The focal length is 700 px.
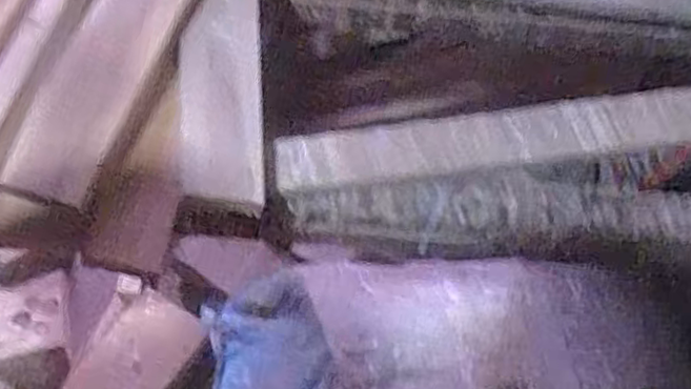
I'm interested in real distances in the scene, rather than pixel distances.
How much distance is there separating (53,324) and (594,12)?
0.978m

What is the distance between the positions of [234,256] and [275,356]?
0.246 metres

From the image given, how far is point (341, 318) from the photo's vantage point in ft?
3.443

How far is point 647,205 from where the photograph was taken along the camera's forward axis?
28.04 inches

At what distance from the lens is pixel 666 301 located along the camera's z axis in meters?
1.005

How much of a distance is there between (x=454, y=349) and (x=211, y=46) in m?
0.547

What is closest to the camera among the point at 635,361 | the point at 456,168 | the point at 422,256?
the point at 456,168

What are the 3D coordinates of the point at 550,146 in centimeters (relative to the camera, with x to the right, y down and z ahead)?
(21.9, -5.2, 76.2)

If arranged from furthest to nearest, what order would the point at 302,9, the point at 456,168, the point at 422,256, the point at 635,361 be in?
the point at 422,256, the point at 635,361, the point at 302,9, the point at 456,168

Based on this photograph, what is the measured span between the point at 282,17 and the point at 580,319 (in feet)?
2.023

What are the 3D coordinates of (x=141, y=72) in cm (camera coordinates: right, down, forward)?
(-21.3, -12.8, 71.9)

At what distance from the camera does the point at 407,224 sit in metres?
0.706

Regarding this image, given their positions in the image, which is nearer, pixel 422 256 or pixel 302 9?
pixel 302 9

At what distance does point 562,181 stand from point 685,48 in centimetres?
37.5

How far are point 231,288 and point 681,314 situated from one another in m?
0.705

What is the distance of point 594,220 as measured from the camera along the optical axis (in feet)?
2.354

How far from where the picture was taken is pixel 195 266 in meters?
1.276

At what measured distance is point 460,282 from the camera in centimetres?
111.9

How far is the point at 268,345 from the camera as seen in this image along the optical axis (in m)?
1.096

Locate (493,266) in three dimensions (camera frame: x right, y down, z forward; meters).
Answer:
(0.232, 0.112, 1.123)

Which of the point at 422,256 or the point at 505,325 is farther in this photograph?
the point at 422,256

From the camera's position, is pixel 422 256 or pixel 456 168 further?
pixel 422 256

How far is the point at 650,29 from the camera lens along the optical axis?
37.10 inches
